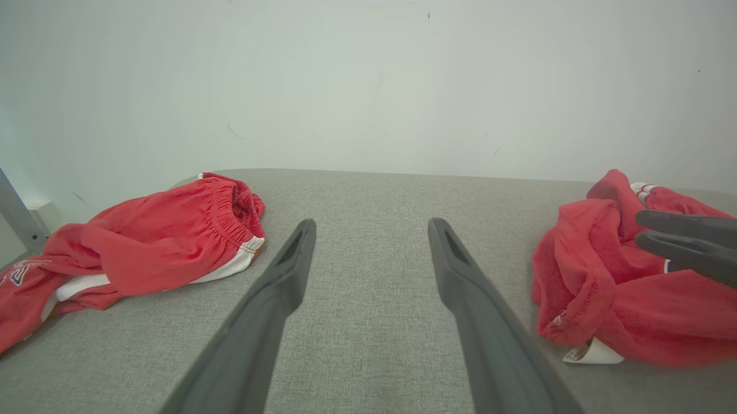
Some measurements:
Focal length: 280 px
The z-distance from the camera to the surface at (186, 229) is 266 mm.
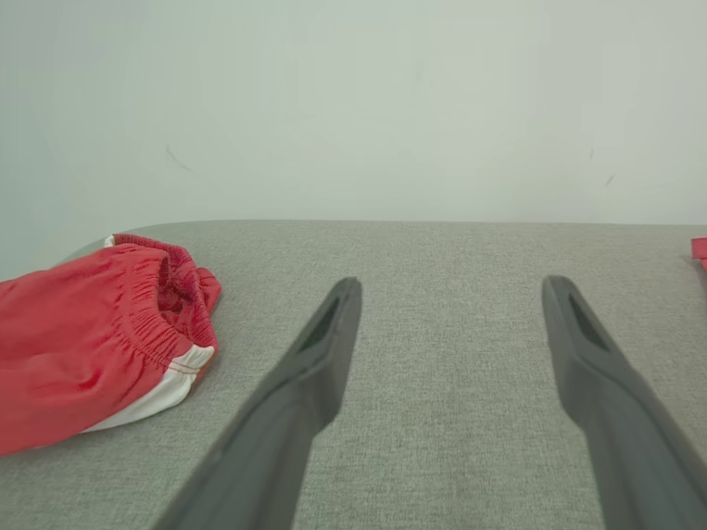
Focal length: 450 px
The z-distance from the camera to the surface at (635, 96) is 530 mm.
